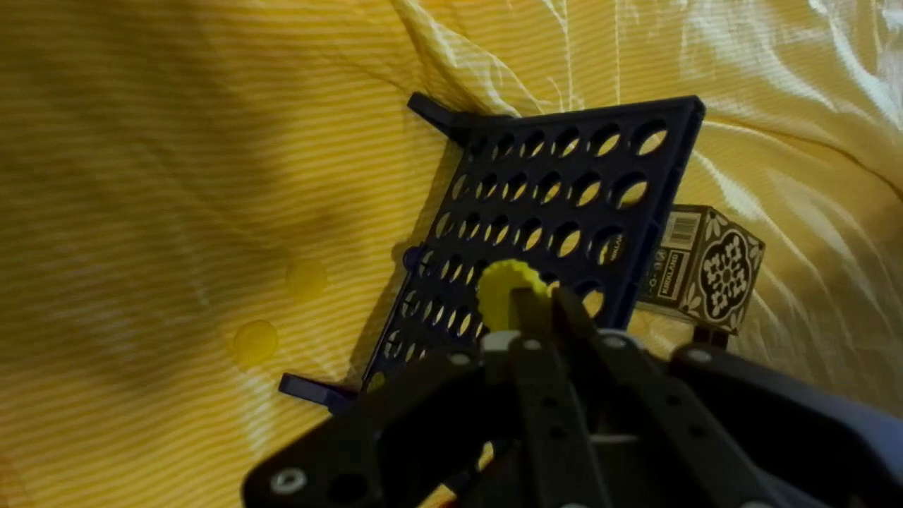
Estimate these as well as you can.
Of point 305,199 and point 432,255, point 305,199 is lower.
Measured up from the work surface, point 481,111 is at 2.6 cm.
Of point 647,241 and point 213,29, point 647,241 is higher.
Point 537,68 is 1.9 cm above the work surface.
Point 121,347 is 0.0 cm above the work surface.
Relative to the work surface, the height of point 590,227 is 19.3 cm.
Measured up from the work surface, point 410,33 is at 2.3 cm.
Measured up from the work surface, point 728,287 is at 9.8 cm.
